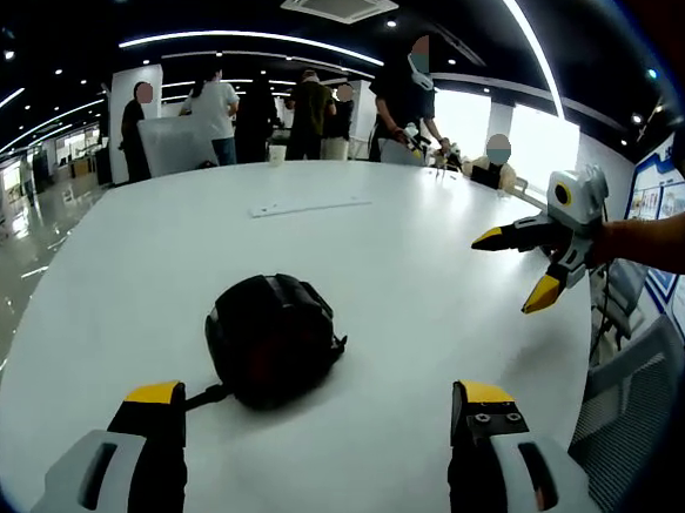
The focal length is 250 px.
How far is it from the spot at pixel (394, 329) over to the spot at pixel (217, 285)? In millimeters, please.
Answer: 211 millimeters.
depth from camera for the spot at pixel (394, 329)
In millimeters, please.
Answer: 251 millimeters.
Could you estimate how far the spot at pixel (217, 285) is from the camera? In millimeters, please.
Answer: 271 millimeters.
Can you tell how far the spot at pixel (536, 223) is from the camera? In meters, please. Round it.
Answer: 0.23 meters.
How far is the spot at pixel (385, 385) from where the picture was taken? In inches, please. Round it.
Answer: 7 inches.
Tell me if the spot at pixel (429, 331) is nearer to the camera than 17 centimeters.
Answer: No.
